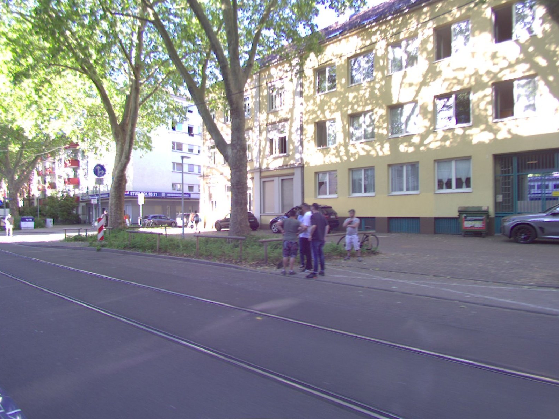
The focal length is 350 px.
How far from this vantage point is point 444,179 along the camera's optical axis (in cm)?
1931

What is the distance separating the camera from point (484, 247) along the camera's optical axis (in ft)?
43.6

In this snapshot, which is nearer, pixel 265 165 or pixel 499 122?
pixel 499 122

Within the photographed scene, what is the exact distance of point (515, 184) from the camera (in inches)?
844

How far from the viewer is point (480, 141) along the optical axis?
17.9 metres

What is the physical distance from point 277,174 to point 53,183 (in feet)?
183

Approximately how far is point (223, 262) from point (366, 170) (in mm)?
13948

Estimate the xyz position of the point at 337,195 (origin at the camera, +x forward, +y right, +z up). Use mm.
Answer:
(23052, 3793, 887)

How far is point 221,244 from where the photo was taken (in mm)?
14206

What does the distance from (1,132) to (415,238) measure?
127 ft

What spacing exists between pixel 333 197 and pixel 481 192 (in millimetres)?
8611

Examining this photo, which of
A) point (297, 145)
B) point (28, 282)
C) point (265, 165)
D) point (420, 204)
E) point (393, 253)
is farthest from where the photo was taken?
point (265, 165)

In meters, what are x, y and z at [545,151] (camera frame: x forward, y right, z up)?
(17.39, 12.72, 2.73)

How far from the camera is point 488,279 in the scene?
311 inches

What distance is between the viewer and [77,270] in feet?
31.5

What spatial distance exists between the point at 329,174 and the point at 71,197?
44.0 m

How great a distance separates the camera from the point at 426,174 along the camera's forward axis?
1950cm

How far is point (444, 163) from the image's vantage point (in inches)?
757

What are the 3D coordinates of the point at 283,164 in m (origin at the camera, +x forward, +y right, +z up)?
(26.17, 0.25, 3.29)

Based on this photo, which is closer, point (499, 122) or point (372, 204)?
point (499, 122)

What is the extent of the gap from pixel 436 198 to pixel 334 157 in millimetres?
6840

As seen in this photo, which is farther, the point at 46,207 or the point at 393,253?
the point at 46,207

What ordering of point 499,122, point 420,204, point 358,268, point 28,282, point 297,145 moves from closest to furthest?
point 28,282, point 358,268, point 499,122, point 420,204, point 297,145
